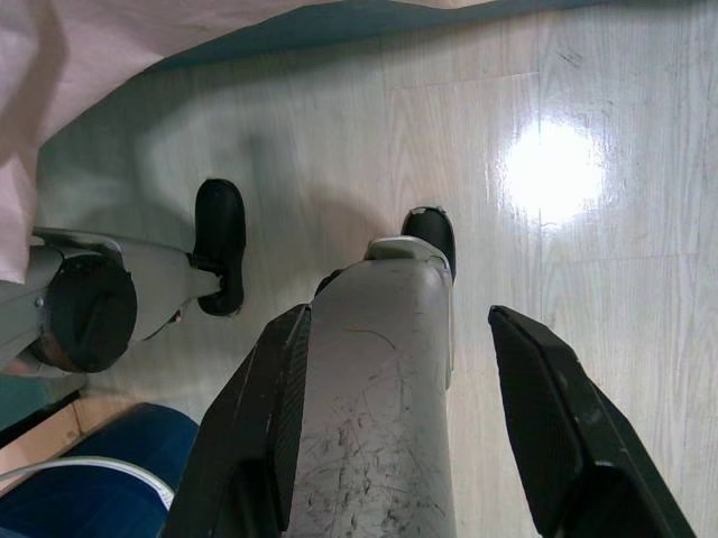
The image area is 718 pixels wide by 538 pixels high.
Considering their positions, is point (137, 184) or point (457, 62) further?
point (137, 184)

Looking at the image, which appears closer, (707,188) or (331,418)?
(331,418)

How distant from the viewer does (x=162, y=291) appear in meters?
0.412

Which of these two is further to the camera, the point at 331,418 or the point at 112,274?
the point at 112,274

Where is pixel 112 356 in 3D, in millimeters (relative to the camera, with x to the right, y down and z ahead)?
(-173, 68, 322)

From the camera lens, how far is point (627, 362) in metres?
0.598

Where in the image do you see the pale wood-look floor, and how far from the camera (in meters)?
(560, 145), 0.554 meters

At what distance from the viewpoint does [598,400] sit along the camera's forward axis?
0.249 ft

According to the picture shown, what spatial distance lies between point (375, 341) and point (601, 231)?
0.516 m

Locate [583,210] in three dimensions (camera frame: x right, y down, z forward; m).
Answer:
(0.289, -0.067, 0.566)

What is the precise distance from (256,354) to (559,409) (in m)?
0.055

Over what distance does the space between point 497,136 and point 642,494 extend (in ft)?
1.809

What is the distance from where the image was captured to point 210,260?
592 mm

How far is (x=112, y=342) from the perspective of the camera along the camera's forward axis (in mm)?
322

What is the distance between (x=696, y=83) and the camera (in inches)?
20.57

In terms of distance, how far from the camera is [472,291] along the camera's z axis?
60.8 centimetres

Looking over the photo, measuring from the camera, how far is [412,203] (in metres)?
0.595

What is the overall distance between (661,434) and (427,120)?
1.743ft
